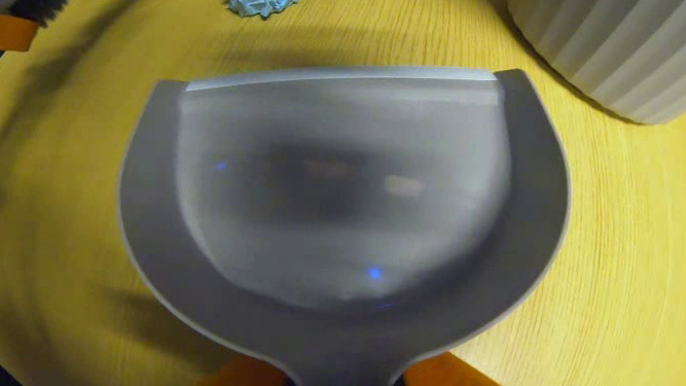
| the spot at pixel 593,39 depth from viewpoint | 121 millimeters |
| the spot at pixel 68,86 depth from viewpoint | 195 millimeters |
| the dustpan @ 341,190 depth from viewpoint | 149 millimeters |
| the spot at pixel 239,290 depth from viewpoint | 136 millimeters |
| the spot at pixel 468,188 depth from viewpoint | 143 millimeters |
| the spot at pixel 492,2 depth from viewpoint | 197 millimeters |
